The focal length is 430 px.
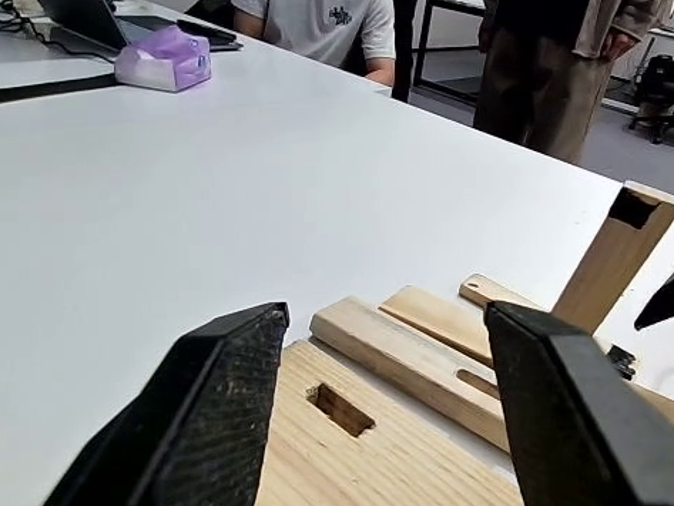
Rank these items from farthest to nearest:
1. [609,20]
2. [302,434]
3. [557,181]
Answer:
1. [609,20]
2. [557,181]
3. [302,434]

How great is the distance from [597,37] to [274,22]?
31.05 inches

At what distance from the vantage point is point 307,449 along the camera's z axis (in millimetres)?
189

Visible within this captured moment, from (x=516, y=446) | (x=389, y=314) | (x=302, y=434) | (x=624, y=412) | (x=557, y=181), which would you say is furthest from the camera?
(x=557, y=181)

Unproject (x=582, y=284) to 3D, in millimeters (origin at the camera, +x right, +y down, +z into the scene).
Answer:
(124, 16, 208)

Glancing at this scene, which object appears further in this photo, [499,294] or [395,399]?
[499,294]

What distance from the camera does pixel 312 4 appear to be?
113.7 cm

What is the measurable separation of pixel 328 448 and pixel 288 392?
3.7cm

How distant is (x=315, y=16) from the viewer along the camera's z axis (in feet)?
3.75

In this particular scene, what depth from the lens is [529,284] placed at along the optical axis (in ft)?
1.13

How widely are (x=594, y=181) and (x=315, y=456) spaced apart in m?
0.56

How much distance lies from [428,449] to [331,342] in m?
0.09

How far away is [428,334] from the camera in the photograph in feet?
0.89

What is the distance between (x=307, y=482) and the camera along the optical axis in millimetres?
175

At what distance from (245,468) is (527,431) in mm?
49

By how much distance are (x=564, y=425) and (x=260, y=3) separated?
52.01 inches

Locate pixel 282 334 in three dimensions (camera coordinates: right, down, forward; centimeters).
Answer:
(-1.2, 1.9, 9.8)

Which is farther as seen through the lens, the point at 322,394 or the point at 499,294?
the point at 499,294

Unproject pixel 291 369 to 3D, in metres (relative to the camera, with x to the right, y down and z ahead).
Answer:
(-0.024, 0.062, 0.226)

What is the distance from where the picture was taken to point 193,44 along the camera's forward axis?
69.7 cm

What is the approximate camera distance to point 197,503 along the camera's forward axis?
5.9cm

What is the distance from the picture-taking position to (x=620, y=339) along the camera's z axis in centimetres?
29.5

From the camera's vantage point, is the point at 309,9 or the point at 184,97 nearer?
the point at 184,97
